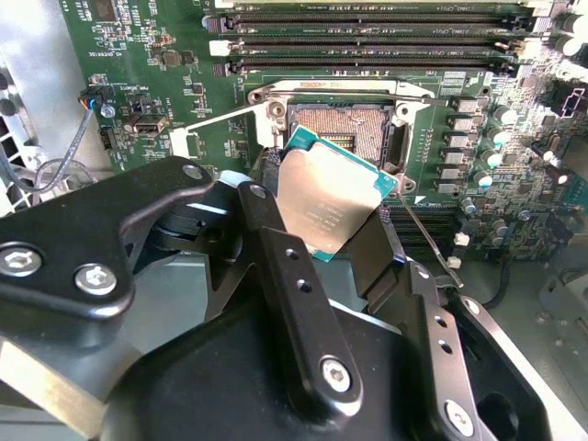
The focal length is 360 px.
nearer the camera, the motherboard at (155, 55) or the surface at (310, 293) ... The surface at (310, 293).
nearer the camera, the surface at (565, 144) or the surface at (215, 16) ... The surface at (215, 16).
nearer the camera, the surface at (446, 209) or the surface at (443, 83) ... The surface at (443, 83).
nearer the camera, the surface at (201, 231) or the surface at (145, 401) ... The surface at (145, 401).
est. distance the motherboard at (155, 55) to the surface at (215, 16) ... 45 mm.
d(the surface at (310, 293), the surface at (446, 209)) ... 192 mm.
